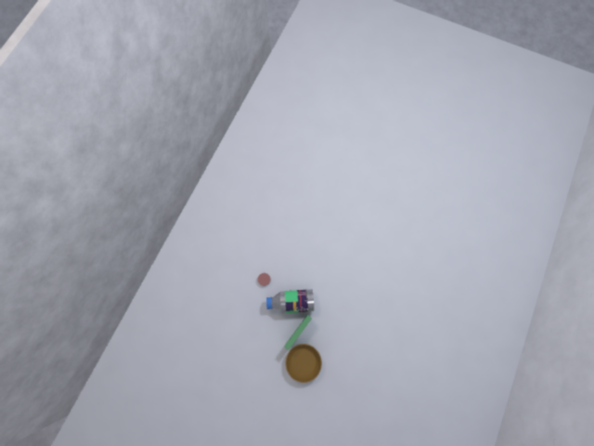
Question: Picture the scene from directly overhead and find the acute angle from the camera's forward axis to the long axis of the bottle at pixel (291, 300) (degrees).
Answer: 87°.

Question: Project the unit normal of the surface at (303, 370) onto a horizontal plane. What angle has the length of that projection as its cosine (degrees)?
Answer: 88°.

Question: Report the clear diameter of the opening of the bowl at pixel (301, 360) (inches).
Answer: 3.4 inches.

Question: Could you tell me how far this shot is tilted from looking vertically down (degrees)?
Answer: 13°.

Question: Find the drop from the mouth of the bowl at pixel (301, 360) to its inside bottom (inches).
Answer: 0.8 inches.

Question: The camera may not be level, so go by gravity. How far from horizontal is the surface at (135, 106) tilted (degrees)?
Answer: 90°.

